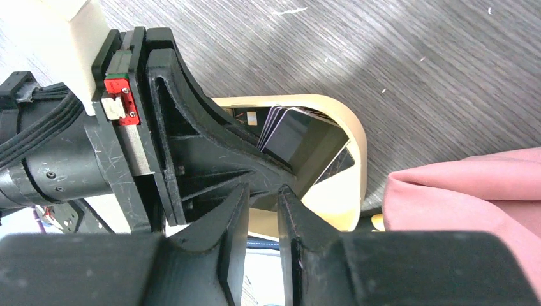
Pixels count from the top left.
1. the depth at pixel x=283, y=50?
I'd say 19.8 cm.
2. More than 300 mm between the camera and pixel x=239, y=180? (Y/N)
N
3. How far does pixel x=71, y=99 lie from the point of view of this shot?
Maybe 11.9 cm.
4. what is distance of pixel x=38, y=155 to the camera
Depth: 12.0 cm.
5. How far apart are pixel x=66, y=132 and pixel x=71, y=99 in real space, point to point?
I get 1.5 cm.
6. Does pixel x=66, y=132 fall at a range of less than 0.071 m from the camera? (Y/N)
N
